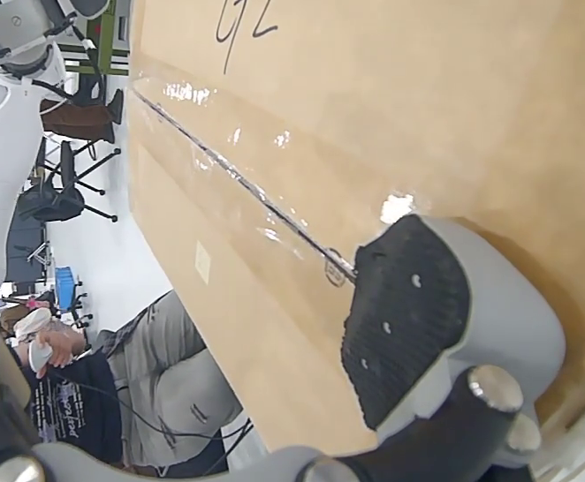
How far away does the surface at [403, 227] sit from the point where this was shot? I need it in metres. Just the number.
0.091
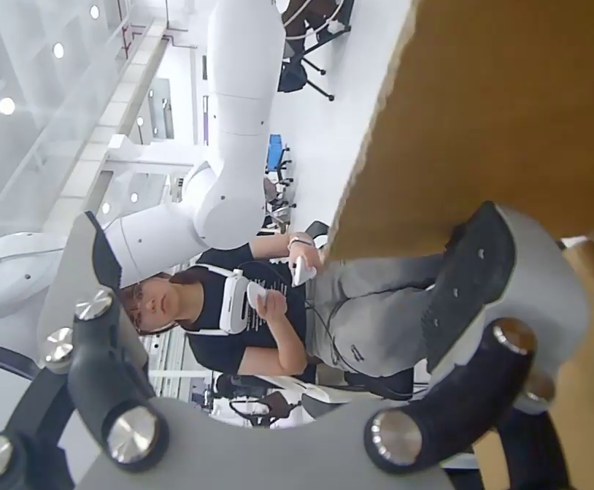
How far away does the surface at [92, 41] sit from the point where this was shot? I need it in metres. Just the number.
5.230
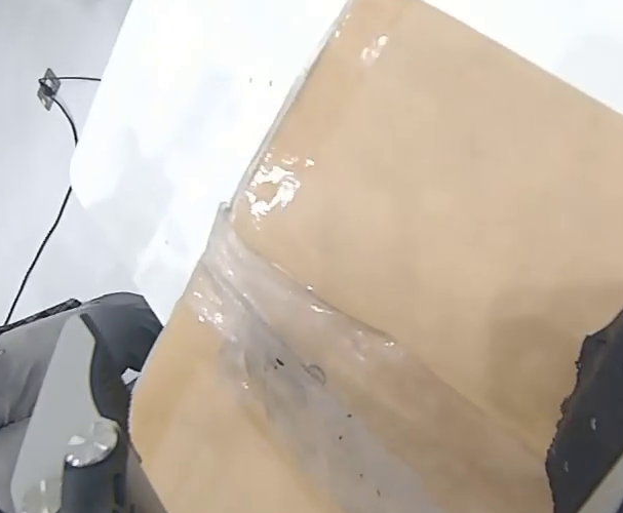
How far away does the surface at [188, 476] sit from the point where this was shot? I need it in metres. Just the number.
0.216
